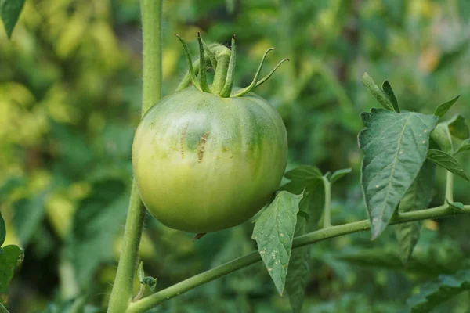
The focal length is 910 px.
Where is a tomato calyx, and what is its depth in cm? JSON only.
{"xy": [220, 69], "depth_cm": 43.7}
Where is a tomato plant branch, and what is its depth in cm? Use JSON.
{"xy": [297, 245], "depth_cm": 44.3}
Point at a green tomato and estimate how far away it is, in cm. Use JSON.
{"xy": [207, 159], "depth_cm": 41.2}
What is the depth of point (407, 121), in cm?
41.3
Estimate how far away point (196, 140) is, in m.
0.413
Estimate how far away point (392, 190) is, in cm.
39.1
